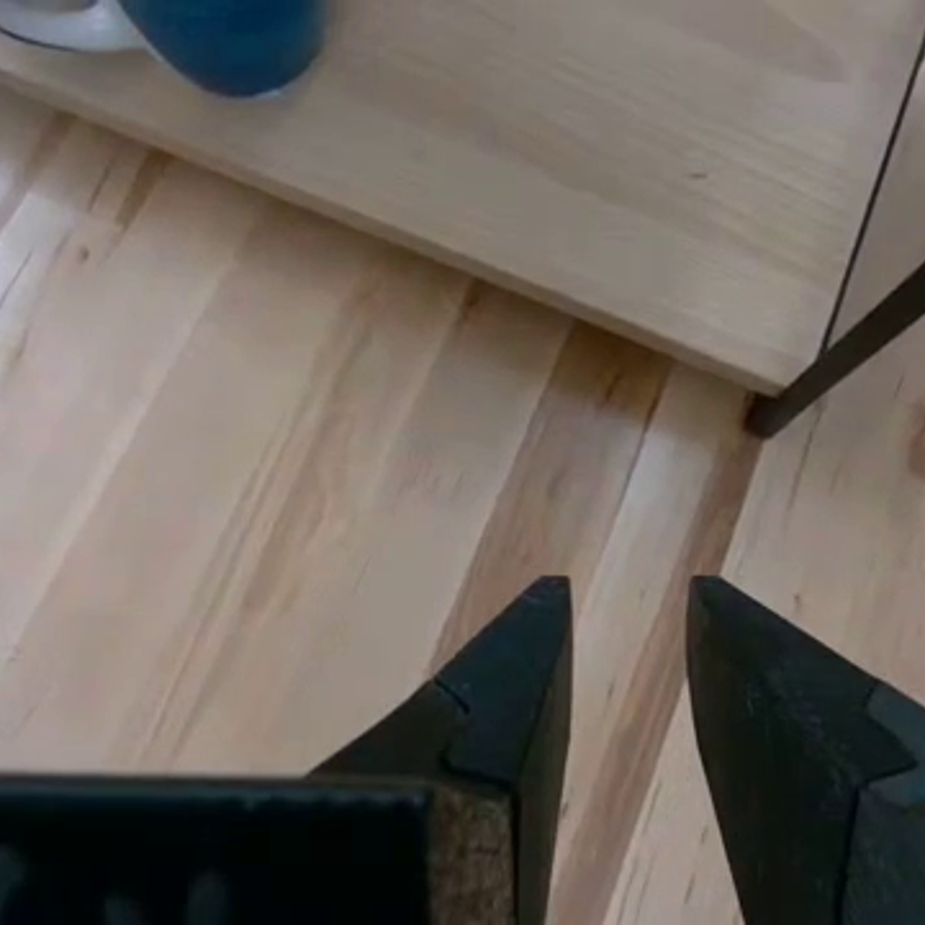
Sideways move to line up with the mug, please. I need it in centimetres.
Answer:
left by 12 cm
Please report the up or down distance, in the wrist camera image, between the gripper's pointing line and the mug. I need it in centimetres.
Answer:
up by 9 cm
